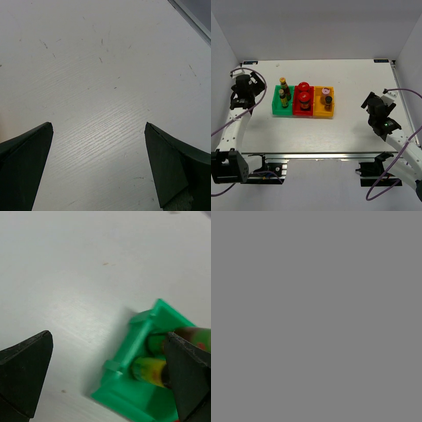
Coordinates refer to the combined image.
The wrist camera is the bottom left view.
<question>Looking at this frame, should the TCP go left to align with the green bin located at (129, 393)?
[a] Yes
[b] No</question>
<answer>[b]</answer>
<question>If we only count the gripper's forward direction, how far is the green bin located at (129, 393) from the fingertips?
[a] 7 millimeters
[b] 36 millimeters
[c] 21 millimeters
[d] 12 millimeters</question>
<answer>[b]</answer>
